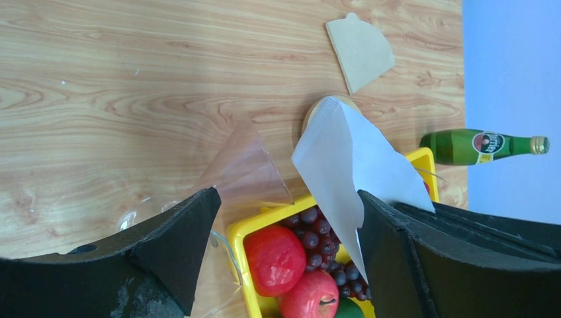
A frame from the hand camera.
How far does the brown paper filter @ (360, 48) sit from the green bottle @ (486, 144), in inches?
10.3 in
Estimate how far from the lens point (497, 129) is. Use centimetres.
66.7 cm
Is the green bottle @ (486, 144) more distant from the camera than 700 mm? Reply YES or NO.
NO
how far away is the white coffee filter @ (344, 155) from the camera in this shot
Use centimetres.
13.5 cm
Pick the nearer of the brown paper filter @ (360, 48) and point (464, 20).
the brown paper filter @ (360, 48)
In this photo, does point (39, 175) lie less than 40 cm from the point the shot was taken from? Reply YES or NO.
YES
